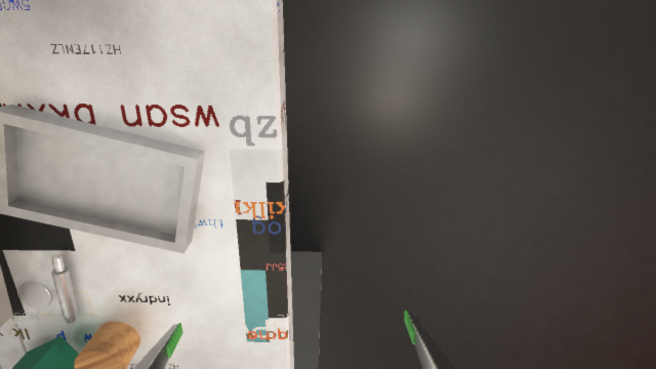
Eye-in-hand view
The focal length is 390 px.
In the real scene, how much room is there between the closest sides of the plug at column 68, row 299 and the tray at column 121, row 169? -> 1.1 inches
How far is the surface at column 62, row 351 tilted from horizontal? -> 90 degrees
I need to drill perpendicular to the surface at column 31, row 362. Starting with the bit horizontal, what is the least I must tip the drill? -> 0 degrees
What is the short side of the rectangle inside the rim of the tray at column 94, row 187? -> 1.9 inches
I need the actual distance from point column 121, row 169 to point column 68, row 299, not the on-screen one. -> 4.0 inches
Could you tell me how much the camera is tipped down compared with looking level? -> 68 degrees
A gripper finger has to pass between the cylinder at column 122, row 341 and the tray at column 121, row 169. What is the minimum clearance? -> 3.0 inches
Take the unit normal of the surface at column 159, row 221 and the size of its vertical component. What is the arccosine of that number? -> 0 degrees
